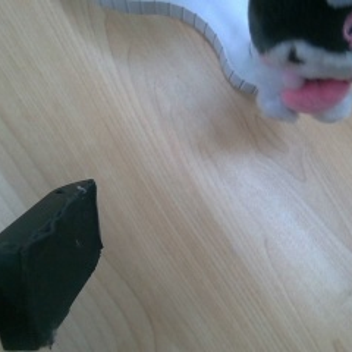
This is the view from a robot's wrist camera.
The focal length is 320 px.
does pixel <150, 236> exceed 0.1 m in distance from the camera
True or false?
True

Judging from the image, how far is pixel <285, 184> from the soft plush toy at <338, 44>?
0.136 m or so.

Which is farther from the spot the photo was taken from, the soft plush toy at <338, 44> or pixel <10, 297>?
That would be the soft plush toy at <338, 44>.

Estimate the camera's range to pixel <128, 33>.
Roughly 0.238 m.

